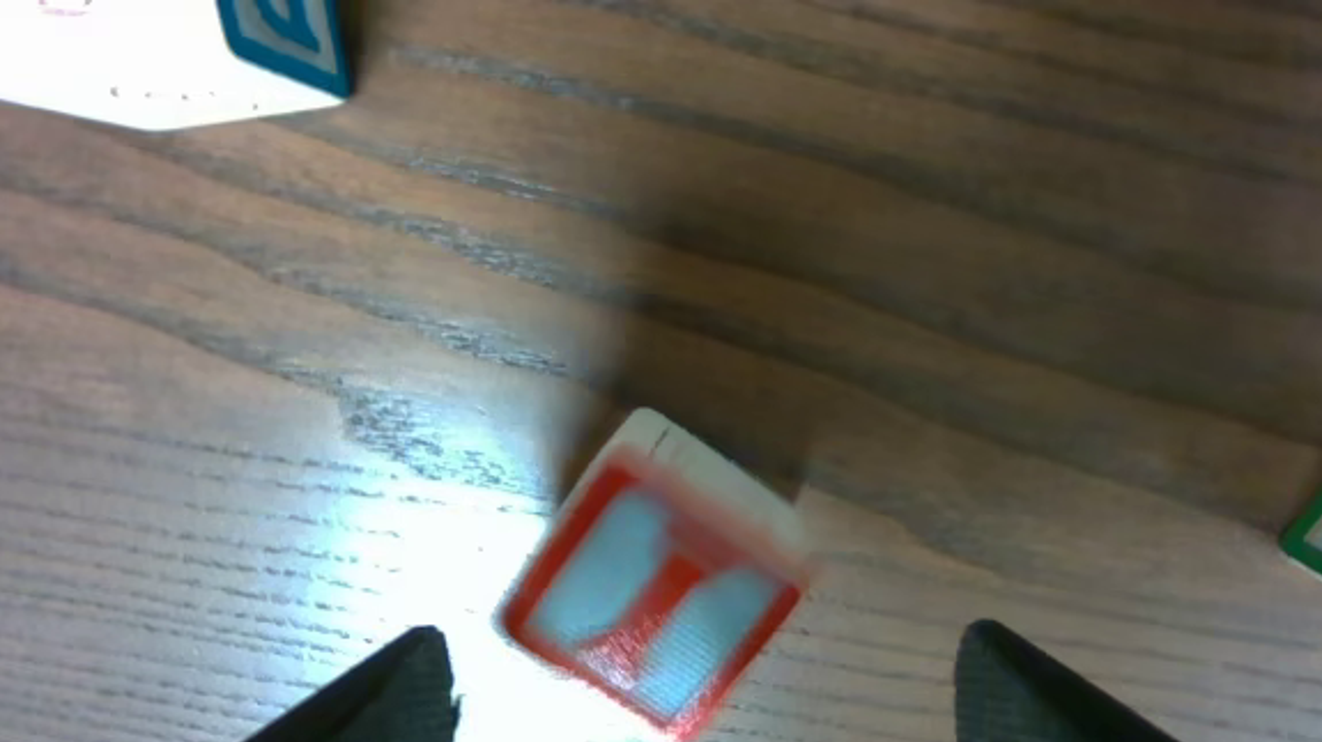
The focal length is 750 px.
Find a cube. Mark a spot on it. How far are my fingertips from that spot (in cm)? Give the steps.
Where the fingertips would meet: pixel (690, 683), depth: about 9.5 cm
Cube: pixel (661, 586), depth: about 9.4 cm
Forward = object depth - fingertip depth = 9.4 - 9.5 = -0.1 cm
Right of the fingertips: about -0.4 cm
Down from the fingertips: about -1.3 cm
Distance = sqrt(forward^2 + right^2 + down^2) = sqrt((-0.1)^2 + (-0.4)^2 + (-1.3)^2) = 1.4 cm
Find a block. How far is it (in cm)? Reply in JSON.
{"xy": [150, 65], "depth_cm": 8.2}
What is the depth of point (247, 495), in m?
0.123
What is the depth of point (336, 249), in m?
0.114
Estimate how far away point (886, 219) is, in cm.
11.1
